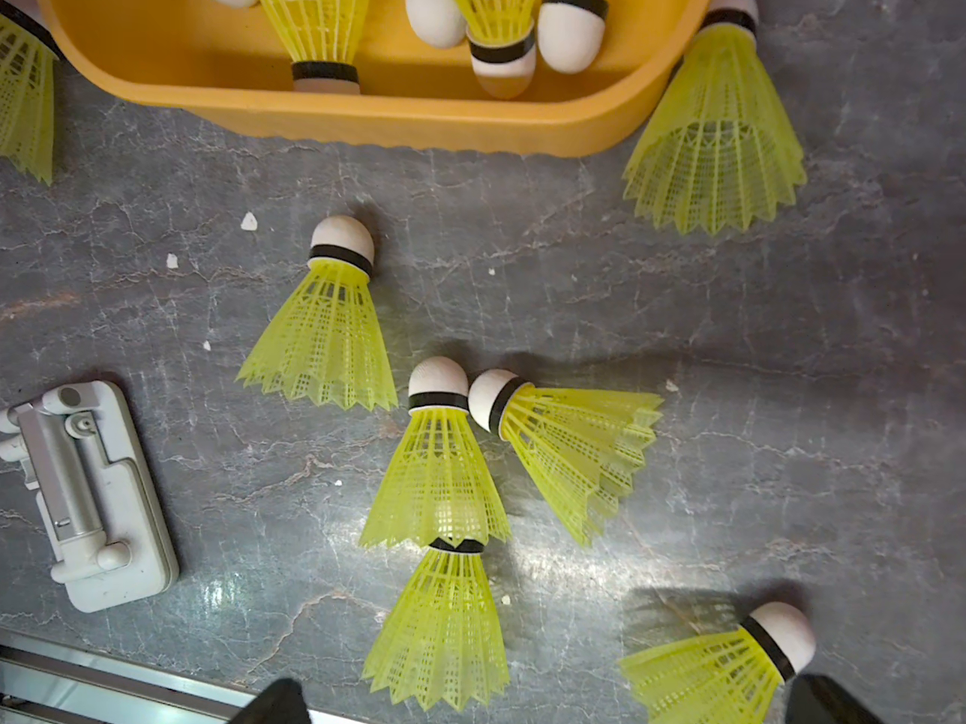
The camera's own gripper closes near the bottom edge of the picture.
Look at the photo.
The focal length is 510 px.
* **the orange-yellow plastic storage box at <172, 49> left-right relation to gripper:** Left
* **the neon yellow-green plastic shuttlecock at <707, 680> distance from fingertips:** 13 cm
* **fingertip plane to the orange-yellow plastic storage box:** 21 cm
